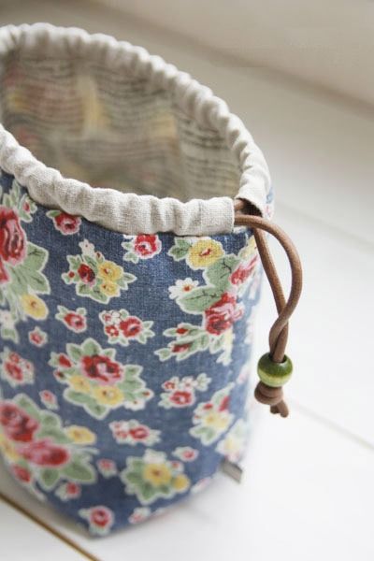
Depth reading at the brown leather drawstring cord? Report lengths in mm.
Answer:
~423 millimetres
